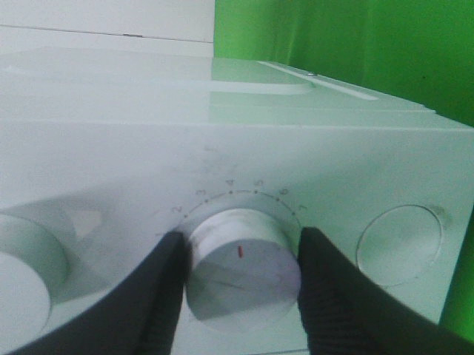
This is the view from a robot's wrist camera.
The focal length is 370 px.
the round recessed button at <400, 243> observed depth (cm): 13.7
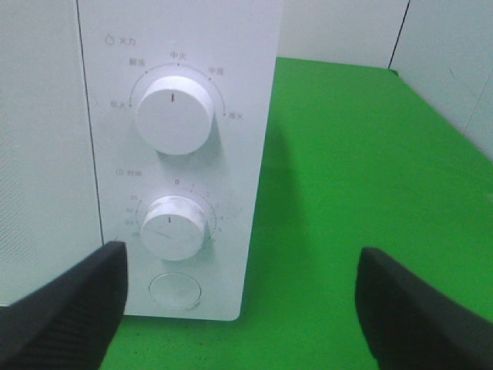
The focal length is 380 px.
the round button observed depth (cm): 26.9
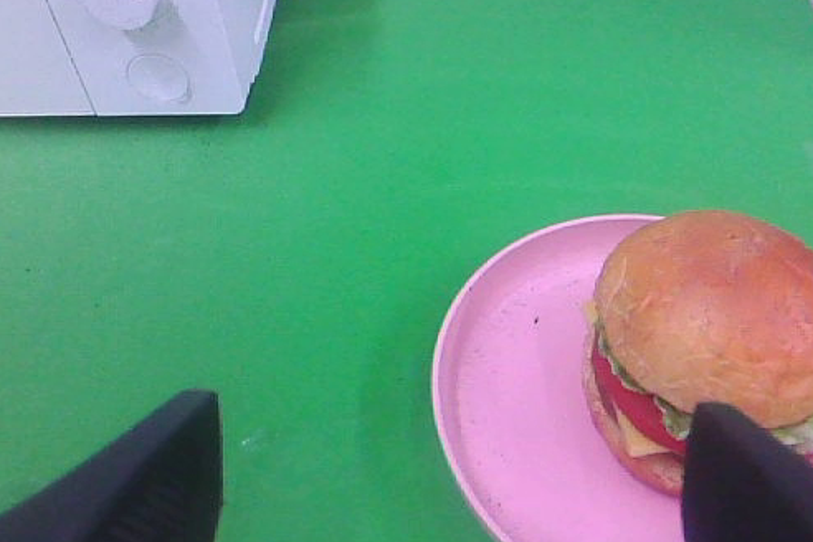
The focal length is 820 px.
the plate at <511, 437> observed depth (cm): 38.7
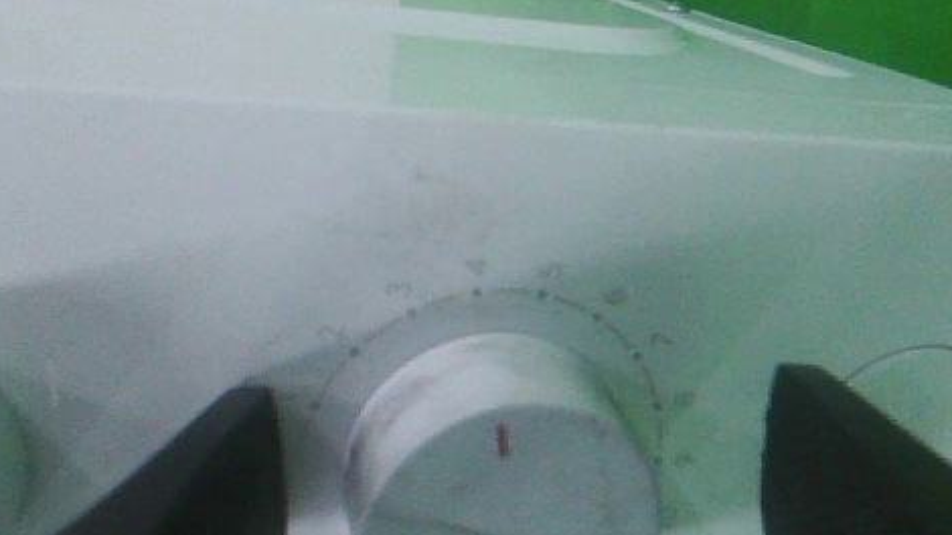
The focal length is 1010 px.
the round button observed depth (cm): 14.7
